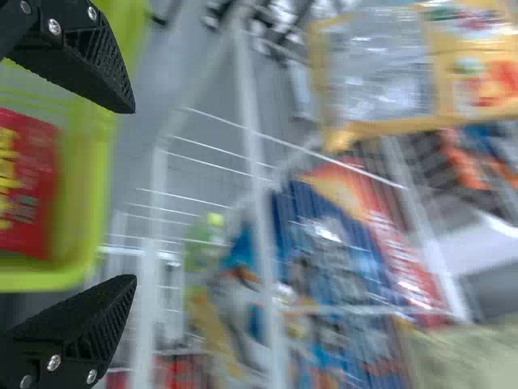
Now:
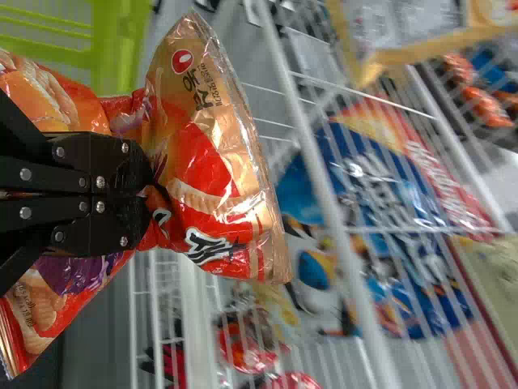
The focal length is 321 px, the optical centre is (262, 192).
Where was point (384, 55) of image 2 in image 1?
[354, 126]
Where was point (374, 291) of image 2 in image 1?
[317, 357]
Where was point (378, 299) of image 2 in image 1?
[320, 366]
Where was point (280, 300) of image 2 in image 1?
[228, 350]
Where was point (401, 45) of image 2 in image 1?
[369, 120]
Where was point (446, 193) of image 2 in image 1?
[399, 267]
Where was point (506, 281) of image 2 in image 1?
[437, 376]
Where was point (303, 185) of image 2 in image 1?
hidden
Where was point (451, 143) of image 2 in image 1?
[413, 215]
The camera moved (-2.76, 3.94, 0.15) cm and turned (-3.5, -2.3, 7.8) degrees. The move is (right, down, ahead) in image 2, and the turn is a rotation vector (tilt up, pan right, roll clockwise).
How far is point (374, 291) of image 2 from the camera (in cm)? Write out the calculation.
In image 1: (317, 357)
Lens distortion: small
Corrected for the turn = (317, 357) rotated by (3.5, 2.3, -7.8) degrees = (349, 325)
Parallax in y = 325 − 291 = 34 px
Pixels from centre = 325 − 192 = 133 px
Depth = (focal length × move down − pixels from centre × move ahead) / parallax = (321 × 3.94 − 133 × 0.15) / 34 = (1264.74 − 19.95) / 34 = 1244.79 / 34 = 36.6 cm
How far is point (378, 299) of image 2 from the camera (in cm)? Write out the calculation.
In image 1: (320, 366)
Lens distortion: small
Corrected for the turn = (320, 366) rotated by (3.5, 2.3, -7.8) degrees = (353, 333)
Parallax in y = 333 − 299 = 34 px
Pixels from centre = 333 − 192 = 141 px
Depth = (focal length × move down − pixels from centre × move ahead) / parallax = (321 × 3.94 − 141 × 0.15) / 34 = (1264.74 − 21.15) / 34 = 1243.59 / 34 = 36.6 cm
